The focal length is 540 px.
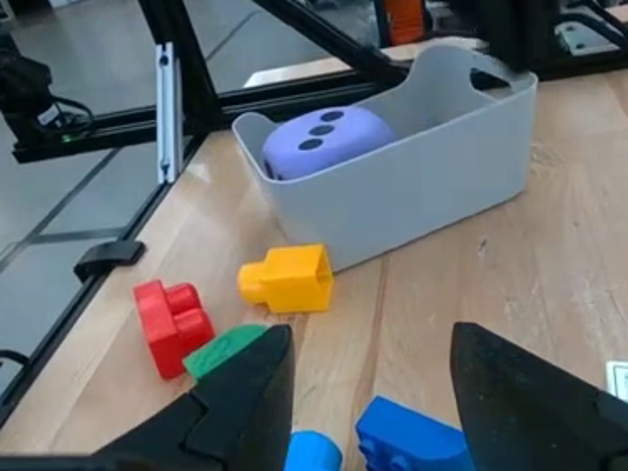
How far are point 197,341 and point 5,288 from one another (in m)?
2.055

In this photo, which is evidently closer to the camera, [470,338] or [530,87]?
[470,338]

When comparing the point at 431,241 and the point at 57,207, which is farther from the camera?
the point at 57,207

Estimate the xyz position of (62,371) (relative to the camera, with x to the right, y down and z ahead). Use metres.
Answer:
(-0.168, 0.091, 0.357)

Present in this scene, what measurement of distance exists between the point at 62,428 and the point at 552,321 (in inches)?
11.39

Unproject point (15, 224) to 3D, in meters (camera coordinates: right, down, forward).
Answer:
(-1.386, -0.049, 2.505)

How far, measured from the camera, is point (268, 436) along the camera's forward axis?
0.255ft

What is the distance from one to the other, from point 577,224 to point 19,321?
194.4 centimetres

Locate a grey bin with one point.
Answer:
[436, 136]

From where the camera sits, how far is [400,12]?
2.379 metres

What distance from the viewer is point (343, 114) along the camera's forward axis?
0.377 meters

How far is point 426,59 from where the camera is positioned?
459mm

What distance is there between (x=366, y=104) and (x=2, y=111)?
0.485m

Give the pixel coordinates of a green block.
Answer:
[229,349]

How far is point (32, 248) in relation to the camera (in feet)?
7.424

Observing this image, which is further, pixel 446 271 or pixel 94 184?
pixel 94 184

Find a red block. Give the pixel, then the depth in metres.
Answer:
(169, 324), 0.321 metres

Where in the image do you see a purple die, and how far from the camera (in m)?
(319, 141), 0.353 m

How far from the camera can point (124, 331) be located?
378mm

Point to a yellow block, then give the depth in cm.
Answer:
(286, 276), 33.7 cm

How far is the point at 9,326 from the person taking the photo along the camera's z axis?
6.045 feet

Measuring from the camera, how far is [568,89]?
50.6cm
